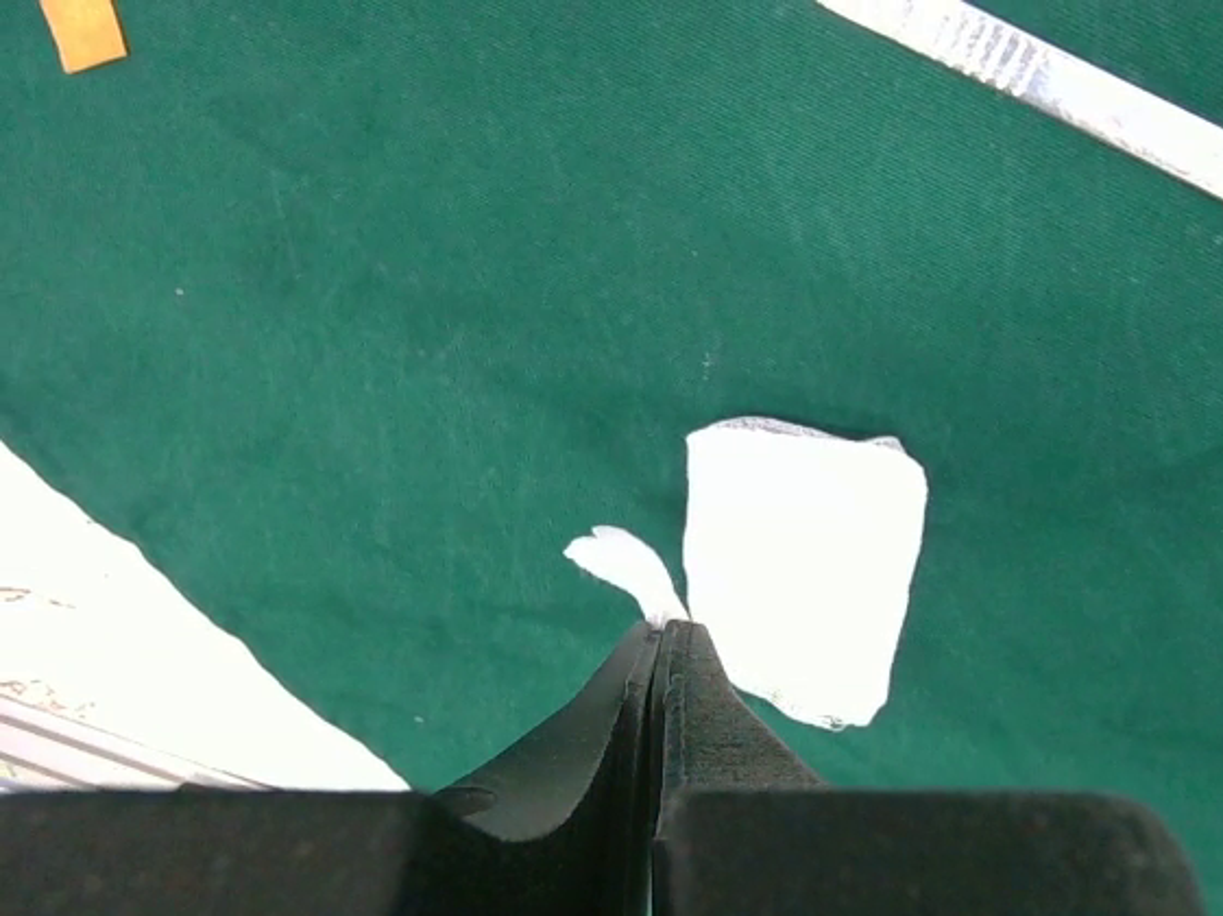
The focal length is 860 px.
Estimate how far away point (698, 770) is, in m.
0.08
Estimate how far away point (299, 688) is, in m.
0.27
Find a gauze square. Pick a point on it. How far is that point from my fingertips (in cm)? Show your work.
Where the fingertips would meet: pixel (663, 641), depth ≈ 14.9 cm
Gauze square: pixel (803, 572), depth ≈ 19.3 cm
Ahead = object depth - fingertip depth = 19.3 - 14.9 = 4.4 cm
Right of the fingertips ≈ 2.9 cm
Down from the fingertips ≈ -1.0 cm
Distance = √(ahead² + right² + down²) = √(4.4² + 2.9² + (-1.0)²) = 5.4 cm
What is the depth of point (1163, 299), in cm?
14.9
